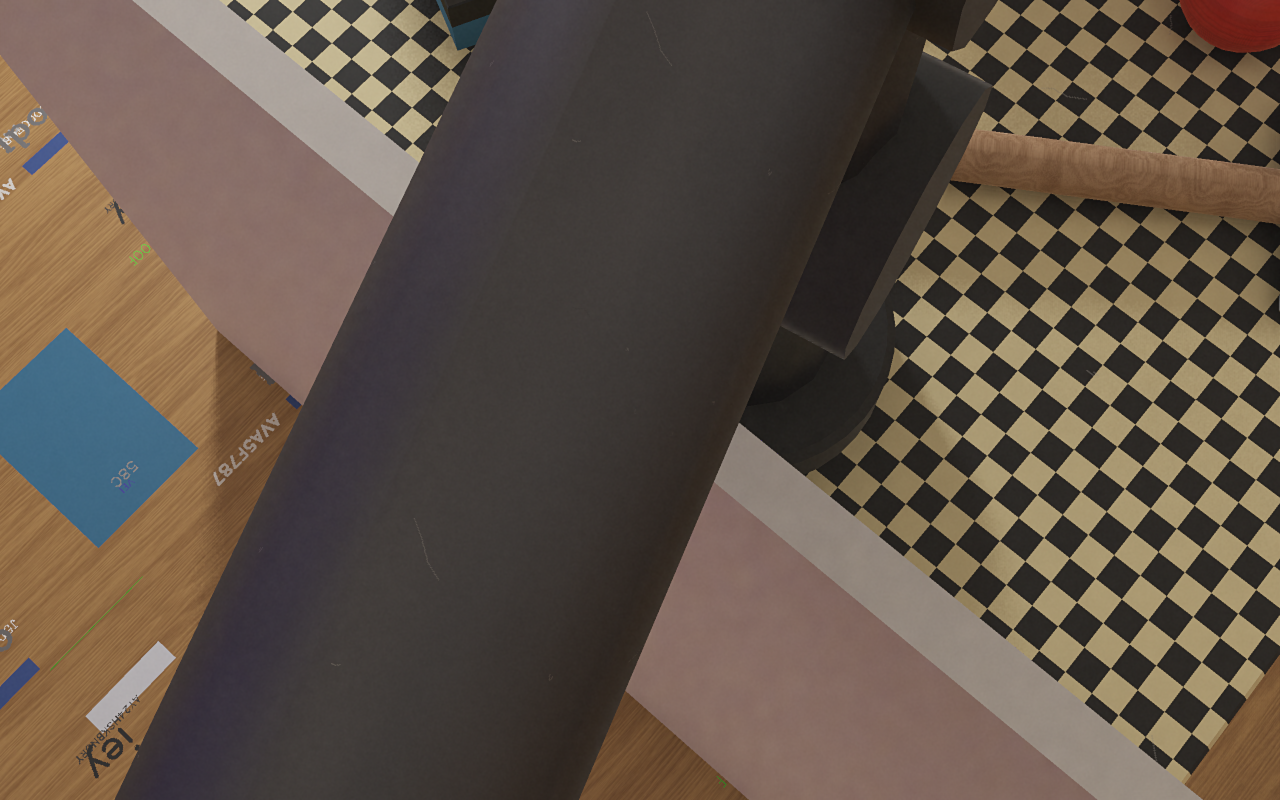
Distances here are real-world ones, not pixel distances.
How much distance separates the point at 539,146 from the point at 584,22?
2.5 cm

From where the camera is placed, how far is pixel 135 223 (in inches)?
44.28

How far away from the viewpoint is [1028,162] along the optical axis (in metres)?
0.68

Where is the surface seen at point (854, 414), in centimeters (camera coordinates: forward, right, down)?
(63.1, 9.2, 0.6)

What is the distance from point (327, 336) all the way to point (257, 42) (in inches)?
13.61

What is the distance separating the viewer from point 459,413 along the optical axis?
0.25 metres

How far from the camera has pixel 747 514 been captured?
461 millimetres

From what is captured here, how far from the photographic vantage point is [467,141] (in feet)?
0.87

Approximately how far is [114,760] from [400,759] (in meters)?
1.10

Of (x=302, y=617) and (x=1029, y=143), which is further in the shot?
(x=1029, y=143)

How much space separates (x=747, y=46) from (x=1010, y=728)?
9.96 inches

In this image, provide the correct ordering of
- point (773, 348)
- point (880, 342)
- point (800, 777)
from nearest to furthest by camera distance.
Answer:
point (773, 348), point (880, 342), point (800, 777)

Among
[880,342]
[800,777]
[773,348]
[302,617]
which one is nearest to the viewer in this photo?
[302,617]

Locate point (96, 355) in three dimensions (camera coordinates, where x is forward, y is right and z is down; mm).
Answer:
(1348, -498, -41)

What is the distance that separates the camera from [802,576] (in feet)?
1.55

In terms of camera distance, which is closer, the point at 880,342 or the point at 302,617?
the point at 302,617

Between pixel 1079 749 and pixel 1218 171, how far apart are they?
0.35m

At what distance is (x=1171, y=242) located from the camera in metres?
0.69

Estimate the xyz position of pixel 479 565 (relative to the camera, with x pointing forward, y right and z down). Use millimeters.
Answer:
(243, -26, 27)

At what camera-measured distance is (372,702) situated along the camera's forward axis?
0.24 meters

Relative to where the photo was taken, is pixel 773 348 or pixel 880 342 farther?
pixel 880 342

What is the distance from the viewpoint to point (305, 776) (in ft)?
0.78

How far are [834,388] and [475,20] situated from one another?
254 millimetres
